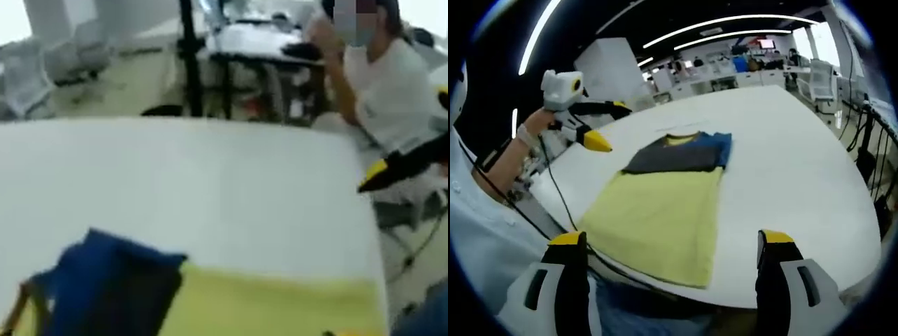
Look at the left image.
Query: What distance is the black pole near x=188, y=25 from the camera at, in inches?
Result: 28.3 in
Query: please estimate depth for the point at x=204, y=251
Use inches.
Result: 13.7 in
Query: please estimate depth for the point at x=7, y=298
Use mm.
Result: 266 mm
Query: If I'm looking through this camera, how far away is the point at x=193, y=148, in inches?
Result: 21.6 in
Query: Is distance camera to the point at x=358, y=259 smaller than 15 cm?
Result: No
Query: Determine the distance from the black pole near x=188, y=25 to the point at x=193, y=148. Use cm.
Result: 40.0 cm
